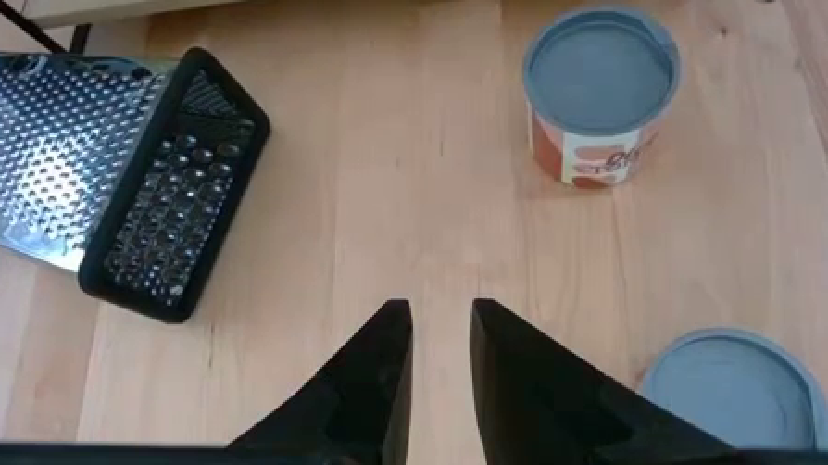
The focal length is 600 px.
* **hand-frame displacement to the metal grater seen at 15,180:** 197 mm to the left; 30 mm down; 194 mm forward.
